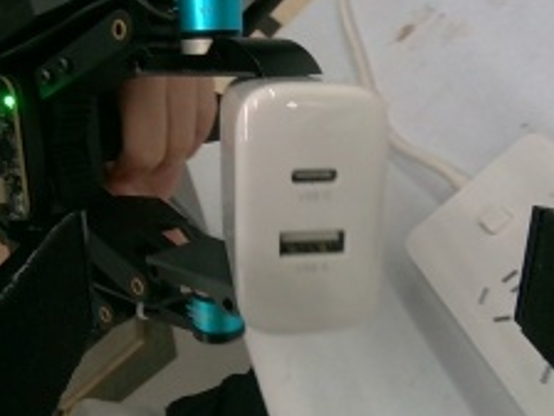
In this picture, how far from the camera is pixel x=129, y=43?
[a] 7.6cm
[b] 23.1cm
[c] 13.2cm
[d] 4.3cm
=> [c]
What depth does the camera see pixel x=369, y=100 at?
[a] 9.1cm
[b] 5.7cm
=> [a]
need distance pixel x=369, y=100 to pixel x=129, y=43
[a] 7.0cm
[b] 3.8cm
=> [a]
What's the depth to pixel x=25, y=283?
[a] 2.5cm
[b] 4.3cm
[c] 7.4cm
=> [c]
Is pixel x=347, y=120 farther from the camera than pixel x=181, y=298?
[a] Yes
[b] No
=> [b]
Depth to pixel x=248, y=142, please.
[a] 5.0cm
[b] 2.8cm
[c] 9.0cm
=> [c]
